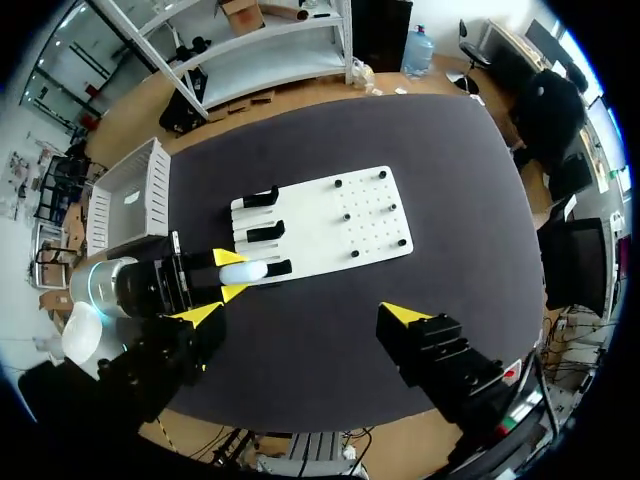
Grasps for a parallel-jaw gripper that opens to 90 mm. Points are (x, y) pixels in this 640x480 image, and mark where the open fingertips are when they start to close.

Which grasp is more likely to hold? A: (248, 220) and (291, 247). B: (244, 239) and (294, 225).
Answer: B

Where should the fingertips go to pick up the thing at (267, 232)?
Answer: [[244, 237], [295, 228]]

